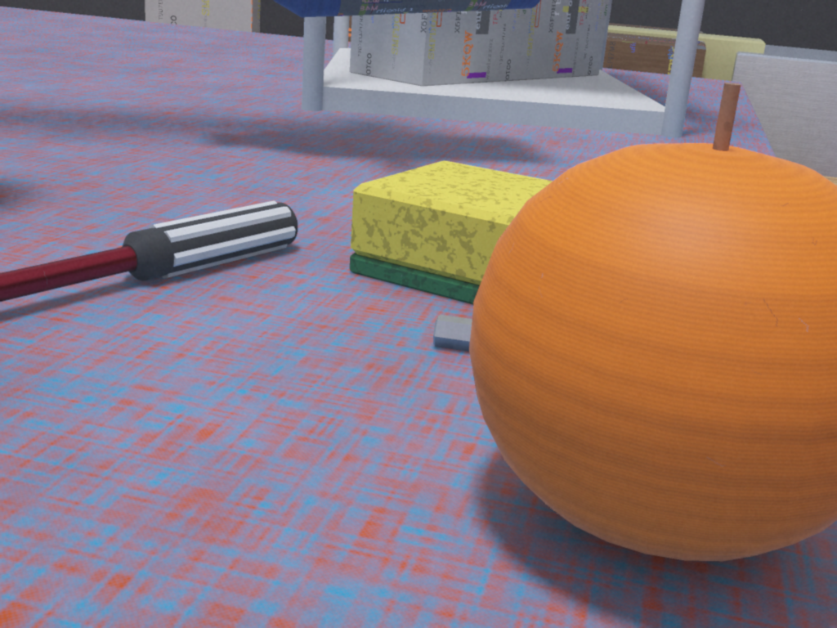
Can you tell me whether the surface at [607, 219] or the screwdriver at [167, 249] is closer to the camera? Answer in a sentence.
It's the surface at [607, 219].
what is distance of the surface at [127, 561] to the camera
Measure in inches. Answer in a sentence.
Its depth is about 5.9 in.
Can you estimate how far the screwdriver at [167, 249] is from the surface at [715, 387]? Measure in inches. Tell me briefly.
7.1 in or so.
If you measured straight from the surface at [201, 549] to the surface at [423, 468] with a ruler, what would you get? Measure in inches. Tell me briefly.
1.9 in or so.
